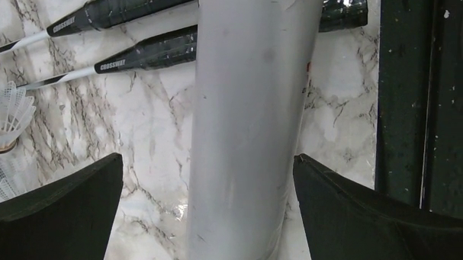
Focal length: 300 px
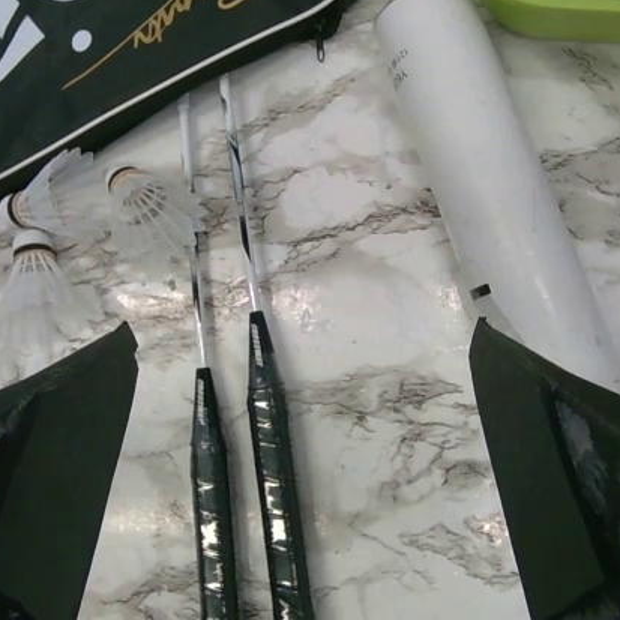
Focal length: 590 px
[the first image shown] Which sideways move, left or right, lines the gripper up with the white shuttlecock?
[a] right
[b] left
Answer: [b]
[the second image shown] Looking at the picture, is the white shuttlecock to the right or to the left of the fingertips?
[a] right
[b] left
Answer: [b]
